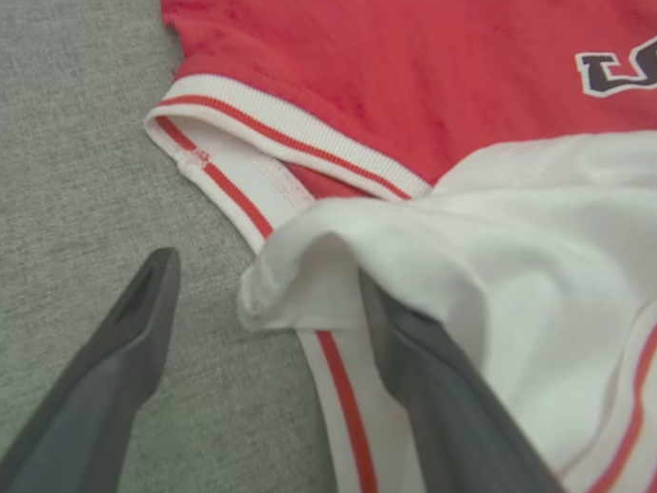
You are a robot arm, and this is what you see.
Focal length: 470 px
Let me know the depth of the spot at pixel (213, 359).
A. 3.0 cm
B. 5.7 cm
C. 1.6 cm
D. 10.9 cm
D

Let me know the depth of the spot at pixel (523, 29).
A. 5.3 cm
B. 18.8 cm
C. 9.9 cm
B

Let me know the depth of the spot at pixel (231, 7).
A. 15.7 cm
B. 10.5 cm
C. 7.1 cm
A

Let me know the depth of the spot at pixel (451, 202).
A. 11.3 cm
B. 6.7 cm
A

